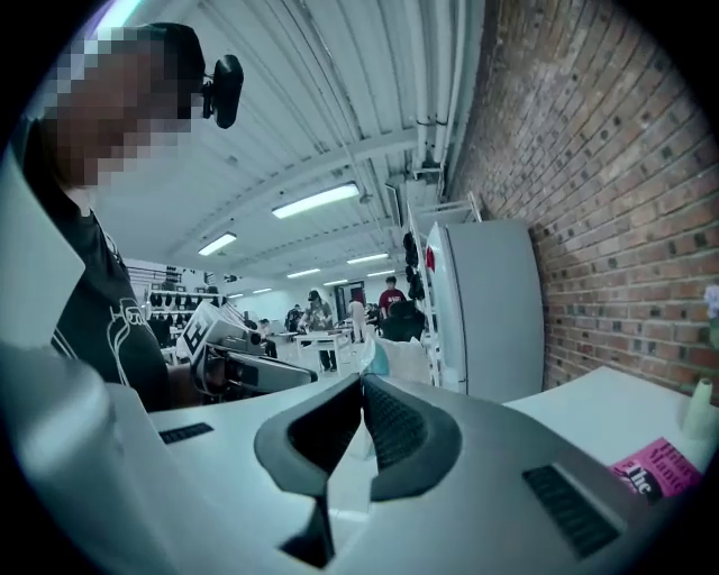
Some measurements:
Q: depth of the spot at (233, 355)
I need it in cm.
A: 17.3 centimeters
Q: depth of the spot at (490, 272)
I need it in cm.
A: 78.8 centimeters
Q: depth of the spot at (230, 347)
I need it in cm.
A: 19.6 centimeters
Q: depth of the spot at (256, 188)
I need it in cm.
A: 205.4 centimeters
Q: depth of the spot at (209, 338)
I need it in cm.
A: 16.9 centimeters
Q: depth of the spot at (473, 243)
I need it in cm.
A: 81.7 centimeters
